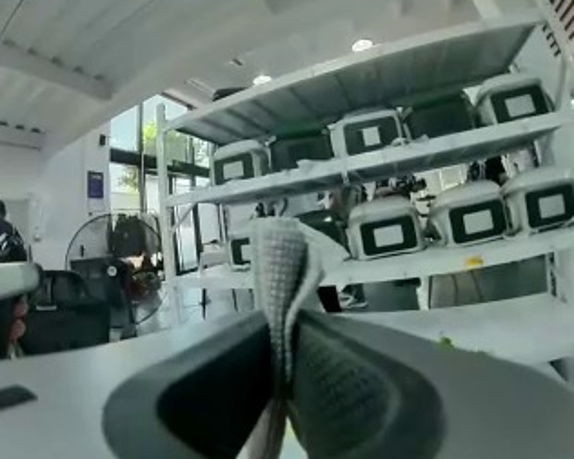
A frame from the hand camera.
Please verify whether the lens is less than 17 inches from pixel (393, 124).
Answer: No.
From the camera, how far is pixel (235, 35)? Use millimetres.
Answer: Roughly 1728 millimetres.
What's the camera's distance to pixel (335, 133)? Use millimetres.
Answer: Roughly 1167 millimetres.
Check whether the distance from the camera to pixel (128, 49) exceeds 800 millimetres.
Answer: Yes.
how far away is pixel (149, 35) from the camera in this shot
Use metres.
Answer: Roughly 1.789 metres.
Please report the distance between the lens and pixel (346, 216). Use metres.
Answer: Roughly 1.304 metres.
